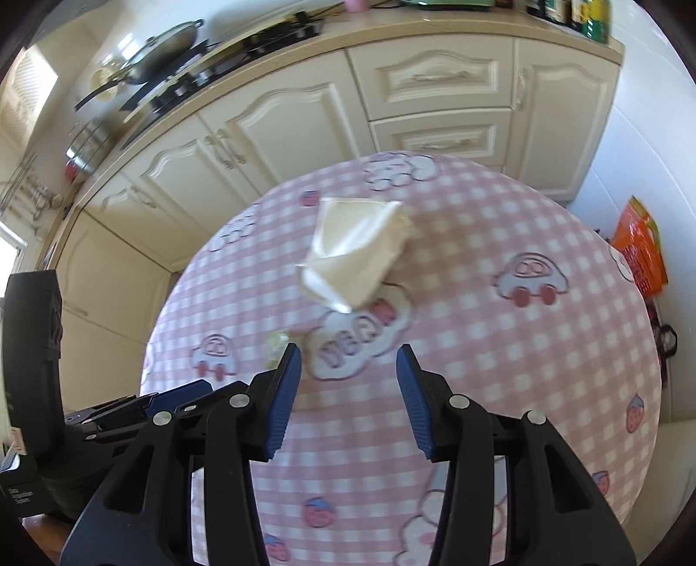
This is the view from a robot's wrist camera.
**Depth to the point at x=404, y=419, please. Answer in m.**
Around 0.172 m

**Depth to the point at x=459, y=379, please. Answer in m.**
Around 0.172 m

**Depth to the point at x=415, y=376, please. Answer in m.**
Around 0.093 m

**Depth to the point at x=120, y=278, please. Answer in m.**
Around 0.927 m

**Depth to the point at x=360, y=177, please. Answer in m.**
Around 0.276 m

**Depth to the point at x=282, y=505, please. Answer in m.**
Around 0.161 m

